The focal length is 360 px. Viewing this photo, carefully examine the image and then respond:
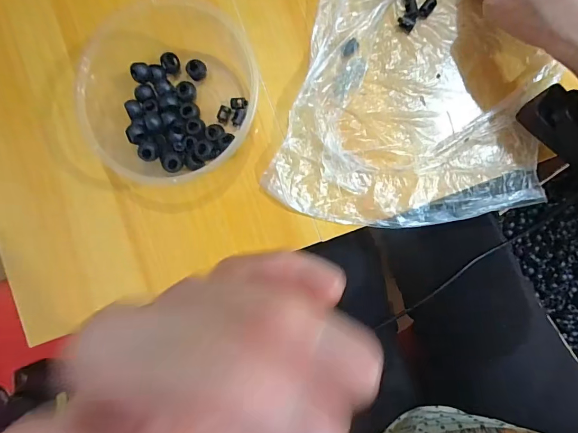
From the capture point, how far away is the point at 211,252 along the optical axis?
0.334 metres

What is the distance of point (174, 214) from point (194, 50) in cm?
14.7

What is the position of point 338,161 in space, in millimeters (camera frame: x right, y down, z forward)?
(43, -47, 309)

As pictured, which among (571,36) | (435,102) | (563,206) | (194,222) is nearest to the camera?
(571,36)

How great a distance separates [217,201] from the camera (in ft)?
1.106

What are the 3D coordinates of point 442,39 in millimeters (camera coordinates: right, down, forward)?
(130, -150, 301)

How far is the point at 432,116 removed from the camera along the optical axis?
0.984 ft

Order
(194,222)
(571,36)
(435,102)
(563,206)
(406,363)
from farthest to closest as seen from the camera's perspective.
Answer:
(563,206)
(406,363)
(194,222)
(435,102)
(571,36)

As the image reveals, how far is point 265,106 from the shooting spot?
1.077 ft

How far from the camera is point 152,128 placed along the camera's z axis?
32.3 cm

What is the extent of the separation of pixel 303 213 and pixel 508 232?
503 millimetres

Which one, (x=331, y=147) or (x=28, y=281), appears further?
(x=28, y=281)

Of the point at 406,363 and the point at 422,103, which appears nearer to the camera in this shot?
the point at 422,103

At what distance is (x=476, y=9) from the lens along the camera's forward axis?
29.0 centimetres

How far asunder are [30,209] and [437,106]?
1.251 feet

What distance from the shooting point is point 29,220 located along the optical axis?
1.170ft

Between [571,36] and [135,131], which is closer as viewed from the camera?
[571,36]

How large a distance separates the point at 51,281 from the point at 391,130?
0.340 m

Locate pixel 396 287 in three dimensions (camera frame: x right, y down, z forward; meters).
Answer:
(0.125, 0.082, 0.408)

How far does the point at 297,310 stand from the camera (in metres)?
0.072

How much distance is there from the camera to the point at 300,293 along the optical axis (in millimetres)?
77

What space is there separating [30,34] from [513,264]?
1.696 ft

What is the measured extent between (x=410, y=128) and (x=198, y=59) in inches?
7.71
